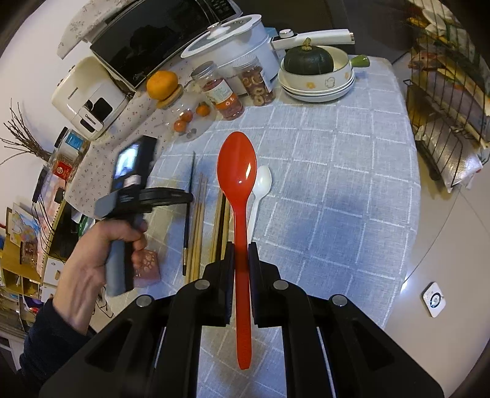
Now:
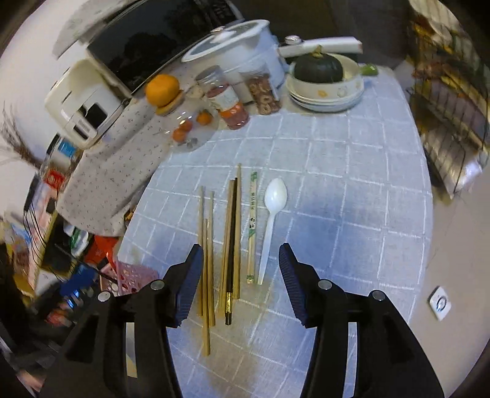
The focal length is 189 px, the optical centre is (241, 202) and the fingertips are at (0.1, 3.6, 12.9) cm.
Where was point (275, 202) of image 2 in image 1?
[261, 187]
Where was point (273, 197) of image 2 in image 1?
[260, 182]
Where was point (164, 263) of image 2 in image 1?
[162, 243]
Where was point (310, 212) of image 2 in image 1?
[292, 198]
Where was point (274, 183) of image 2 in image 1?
[261, 170]
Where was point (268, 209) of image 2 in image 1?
[254, 194]
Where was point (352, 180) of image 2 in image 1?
[336, 168]
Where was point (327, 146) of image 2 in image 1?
[314, 135]
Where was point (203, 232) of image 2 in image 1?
[197, 215]
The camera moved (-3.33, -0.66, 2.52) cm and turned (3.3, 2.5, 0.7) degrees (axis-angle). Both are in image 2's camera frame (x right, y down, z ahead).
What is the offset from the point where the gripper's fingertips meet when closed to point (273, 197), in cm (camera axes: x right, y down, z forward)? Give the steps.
Match in image 1: (260, 182)
Lens distortion: small
With the camera's turn undone = (260, 182) rotated by (-3.3, -2.5, -0.7) degrees = (251, 193)
Parallax in x = 251 - 273 = -22 px
Pixels from centre = 251 - 241 = 10 px
Depth = (focal length × move right - pixels from centre × move ahead) / parallax = (189 × (-3.33) - 10 × 2.52) / (-22) = (-629.37 - 25.2) / (-22) = -654.57 / (-22) = 29.8 cm
Right of the camera = (x - centre x) × depth / focal length = (273 - 241) × 29.8 / 189 = 5.0 cm
Down from the camera = (y - centre y) × depth / focal length = (197 - 202) × 29.8 / 189 = -0.8 cm
Offset = (right, down, depth) - fingertips = (5.0, -0.8, 29.8) - (0.1, 3.6, 12.9) = (4.9, -4.4, 16.9) cm
Between the fingers? no
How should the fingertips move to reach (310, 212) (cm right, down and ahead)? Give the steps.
Match in image 1: (292, 198)
Lens distortion: small
With the camera's turn undone = (292, 198) rotated by (-3.3, -2.5, -0.7) degrees = (283, 208)
Parallax in x = 283 - 310 = -27 px
Pixels from centre = 283 - 241 = 42 px
Depth = (focal length × move right - pixels from centre × move ahead) / parallax = (189 × (-3.33) - 42 × 2.52) / (-27) = (-629.37 - 105.84) / (-27) = -735.21 / (-27) = 27.2 cm
Right of the camera ≈ 10.3 cm
Down from the camera ≈ 1.6 cm
Offset = (right, down, depth) - fingertips = (10.3, 1.6, 27.2) - (0.1, 3.6, 12.9) = (10.2, -2.0, 14.3) cm
Between the fingers? no
